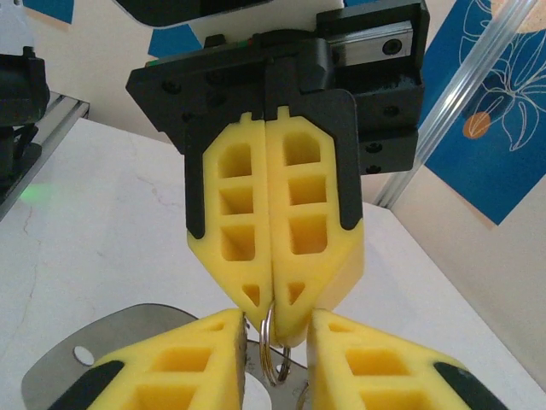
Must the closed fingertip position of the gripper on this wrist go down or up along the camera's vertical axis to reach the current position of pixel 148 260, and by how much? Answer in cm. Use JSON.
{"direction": "down", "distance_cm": 2.7}

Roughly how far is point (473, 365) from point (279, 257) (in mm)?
500

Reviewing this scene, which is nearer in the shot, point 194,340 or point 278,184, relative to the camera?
point 194,340

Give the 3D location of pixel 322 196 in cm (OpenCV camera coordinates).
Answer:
(1.5, -0.3, 9.8)

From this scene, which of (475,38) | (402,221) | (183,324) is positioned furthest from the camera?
(402,221)

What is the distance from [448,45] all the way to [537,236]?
421mm

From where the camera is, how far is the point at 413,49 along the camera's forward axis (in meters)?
0.112

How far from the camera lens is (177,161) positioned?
588 millimetres

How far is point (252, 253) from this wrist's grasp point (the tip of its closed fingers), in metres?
0.022

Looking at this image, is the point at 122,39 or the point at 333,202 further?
the point at 122,39

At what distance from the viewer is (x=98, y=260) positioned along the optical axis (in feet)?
1.115

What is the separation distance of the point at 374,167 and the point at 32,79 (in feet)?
1.084

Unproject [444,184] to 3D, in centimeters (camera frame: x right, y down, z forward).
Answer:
(39.2, -4.7, 75.6)

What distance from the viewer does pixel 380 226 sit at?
72.8 centimetres

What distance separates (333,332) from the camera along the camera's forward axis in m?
0.076

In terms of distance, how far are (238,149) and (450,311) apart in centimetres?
57.4

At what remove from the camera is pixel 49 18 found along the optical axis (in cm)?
54.1

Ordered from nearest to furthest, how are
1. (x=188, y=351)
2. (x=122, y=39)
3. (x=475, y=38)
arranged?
(x=188, y=351), (x=122, y=39), (x=475, y=38)

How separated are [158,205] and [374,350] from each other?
426mm

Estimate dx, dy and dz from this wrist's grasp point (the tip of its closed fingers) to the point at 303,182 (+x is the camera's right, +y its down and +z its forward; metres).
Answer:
(0.008, -0.040, 0.001)

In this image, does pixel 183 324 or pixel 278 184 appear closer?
pixel 278 184

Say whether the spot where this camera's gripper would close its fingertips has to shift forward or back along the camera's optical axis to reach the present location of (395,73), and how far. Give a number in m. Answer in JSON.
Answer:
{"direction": "forward", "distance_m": 0.025}

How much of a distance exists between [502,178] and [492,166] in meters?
0.036

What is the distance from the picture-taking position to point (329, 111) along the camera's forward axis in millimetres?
96

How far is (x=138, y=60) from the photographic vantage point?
1.965 feet

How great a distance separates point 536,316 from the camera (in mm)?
533

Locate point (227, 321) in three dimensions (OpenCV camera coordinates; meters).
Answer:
(-0.011, 0.028, 0.082)
